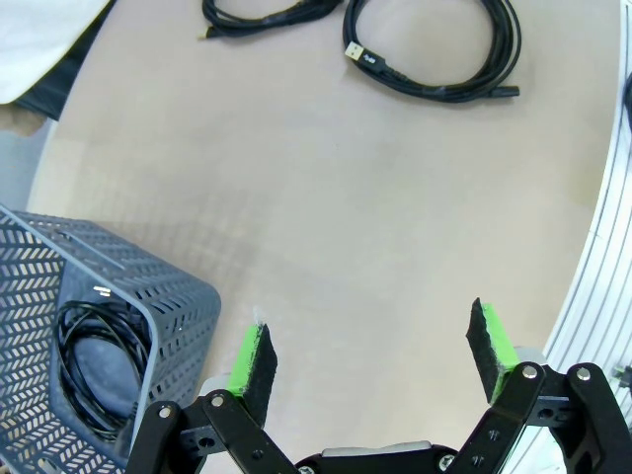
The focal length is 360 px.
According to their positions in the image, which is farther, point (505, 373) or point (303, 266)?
point (303, 266)

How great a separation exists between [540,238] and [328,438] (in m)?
0.274

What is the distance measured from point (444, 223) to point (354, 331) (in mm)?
122

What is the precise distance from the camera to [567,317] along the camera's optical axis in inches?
15.86

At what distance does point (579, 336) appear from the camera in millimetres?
402

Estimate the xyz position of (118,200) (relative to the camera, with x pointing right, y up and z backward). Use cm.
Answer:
(-20.9, 4.3, -33.4)

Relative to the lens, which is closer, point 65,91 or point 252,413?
point 252,413

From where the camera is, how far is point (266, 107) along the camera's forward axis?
0.312 m

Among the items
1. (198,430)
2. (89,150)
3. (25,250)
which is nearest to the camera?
(198,430)

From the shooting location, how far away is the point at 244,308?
317 mm

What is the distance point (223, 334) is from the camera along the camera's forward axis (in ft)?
1.052

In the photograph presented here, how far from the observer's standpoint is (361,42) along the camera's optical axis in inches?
11.77

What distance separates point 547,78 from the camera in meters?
0.276

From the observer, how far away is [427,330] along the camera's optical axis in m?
0.297

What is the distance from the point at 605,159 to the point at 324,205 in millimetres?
292

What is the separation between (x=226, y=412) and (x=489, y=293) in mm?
270

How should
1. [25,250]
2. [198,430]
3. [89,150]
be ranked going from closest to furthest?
[198,430] → [25,250] → [89,150]

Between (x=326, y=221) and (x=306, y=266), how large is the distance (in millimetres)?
42

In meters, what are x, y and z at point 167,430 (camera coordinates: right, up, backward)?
(-0.040, -0.050, -0.080)

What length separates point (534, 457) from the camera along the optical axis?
0.412 m

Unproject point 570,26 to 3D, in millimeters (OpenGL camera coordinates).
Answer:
(279, 238, -268)

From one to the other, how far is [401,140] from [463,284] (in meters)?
0.136

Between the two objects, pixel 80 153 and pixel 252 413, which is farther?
pixel 80 153
